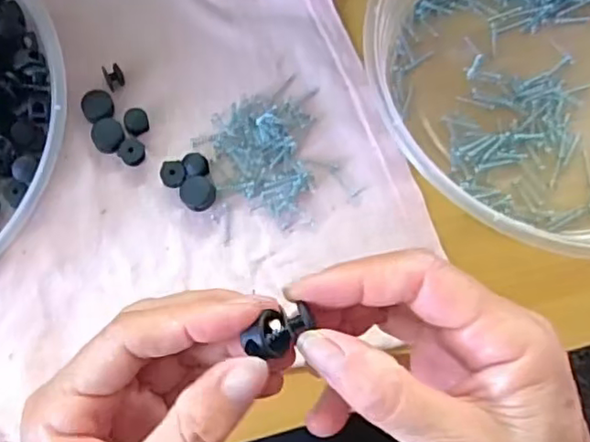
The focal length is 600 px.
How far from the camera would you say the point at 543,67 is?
0.356m

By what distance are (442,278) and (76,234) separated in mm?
184

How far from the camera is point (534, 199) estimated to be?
0.336 m

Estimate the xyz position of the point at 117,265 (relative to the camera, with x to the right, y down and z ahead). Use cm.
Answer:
(-9.1, 2.3, 29.9)

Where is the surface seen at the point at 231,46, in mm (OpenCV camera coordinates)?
(-37, -100, 339)

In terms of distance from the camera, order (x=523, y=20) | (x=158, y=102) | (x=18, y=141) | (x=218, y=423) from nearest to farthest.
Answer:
(x=218, y=423)
(x=18, y=141)
(x=158, y=102)
(x=523, y=20)

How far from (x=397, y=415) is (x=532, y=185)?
0.184 metres

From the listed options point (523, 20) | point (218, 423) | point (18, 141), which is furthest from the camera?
point (523, 20)

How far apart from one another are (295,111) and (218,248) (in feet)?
0.284

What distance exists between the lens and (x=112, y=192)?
308mm

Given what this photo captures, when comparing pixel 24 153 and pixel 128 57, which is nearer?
pixel 24 153

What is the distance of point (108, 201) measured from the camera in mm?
306

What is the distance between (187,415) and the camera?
0.194m

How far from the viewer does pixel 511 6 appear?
0.365m

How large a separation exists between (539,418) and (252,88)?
212 mm

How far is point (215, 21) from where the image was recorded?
34.0cm

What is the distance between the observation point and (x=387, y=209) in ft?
1.063

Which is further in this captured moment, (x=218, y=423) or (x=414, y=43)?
(x=414, y=43)

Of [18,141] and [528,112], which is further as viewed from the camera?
[528,112]

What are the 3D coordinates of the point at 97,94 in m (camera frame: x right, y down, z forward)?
(-0.107, -0.069, 0.313)

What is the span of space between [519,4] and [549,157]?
0.092m

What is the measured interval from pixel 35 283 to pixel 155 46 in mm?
147

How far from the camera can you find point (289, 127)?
1.067ft
